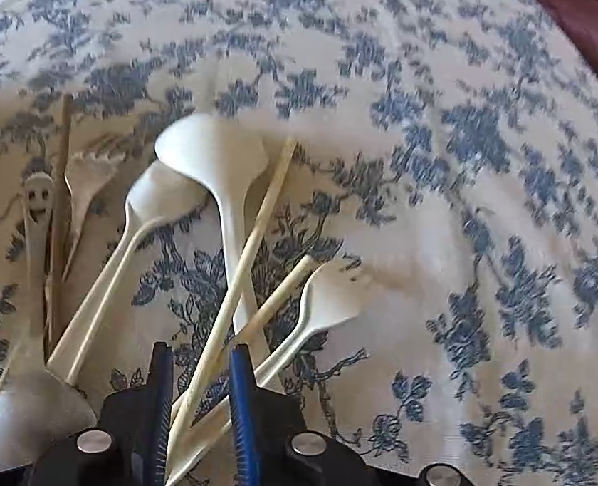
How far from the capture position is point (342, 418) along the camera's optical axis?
0.153 metres

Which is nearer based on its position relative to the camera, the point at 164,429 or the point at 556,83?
the point at 164,429

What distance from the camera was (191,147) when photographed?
188 mm

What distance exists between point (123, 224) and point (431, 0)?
0.375 m

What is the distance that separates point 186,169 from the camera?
0.183 meters

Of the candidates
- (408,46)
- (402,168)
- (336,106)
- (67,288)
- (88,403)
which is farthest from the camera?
(408,46)

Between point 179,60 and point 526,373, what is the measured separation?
0.892 feet

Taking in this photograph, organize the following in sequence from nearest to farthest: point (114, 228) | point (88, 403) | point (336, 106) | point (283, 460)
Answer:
1. point (283, 460)
2. point (88, 403)
3. point (114, 228)
4. point (336, 106)

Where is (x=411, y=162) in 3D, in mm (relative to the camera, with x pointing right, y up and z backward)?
(63, 44, -234)

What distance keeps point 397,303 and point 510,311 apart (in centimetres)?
5.9

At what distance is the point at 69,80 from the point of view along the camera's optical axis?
9.80 inches

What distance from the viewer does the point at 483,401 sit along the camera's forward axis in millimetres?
162

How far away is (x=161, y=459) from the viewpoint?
2.96 inches

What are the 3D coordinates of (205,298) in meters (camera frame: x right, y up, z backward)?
(-0.037, -0.023, -0.173)

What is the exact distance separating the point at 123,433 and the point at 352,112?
222 mm

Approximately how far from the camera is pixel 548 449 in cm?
15.3

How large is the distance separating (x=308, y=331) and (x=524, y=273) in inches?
4.77

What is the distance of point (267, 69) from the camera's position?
269 mm

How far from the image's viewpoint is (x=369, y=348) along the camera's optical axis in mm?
170

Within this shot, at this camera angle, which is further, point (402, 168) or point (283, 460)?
point (402, 168)

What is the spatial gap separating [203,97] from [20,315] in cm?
16.0

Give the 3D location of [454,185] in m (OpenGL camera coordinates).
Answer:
(0.086, 0.031, -0.229)

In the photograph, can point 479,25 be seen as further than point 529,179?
Yes
